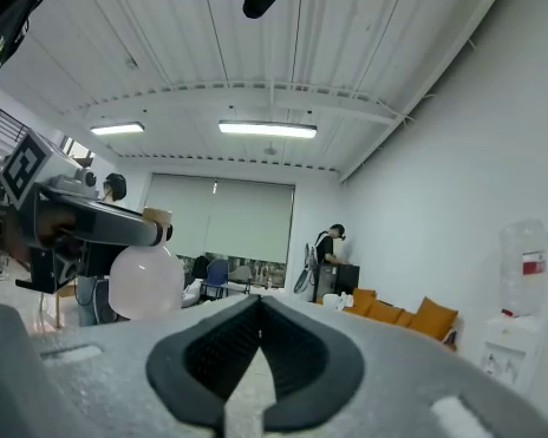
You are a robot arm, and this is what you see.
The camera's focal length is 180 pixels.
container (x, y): x=145, y=279
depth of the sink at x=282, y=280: not in this picture
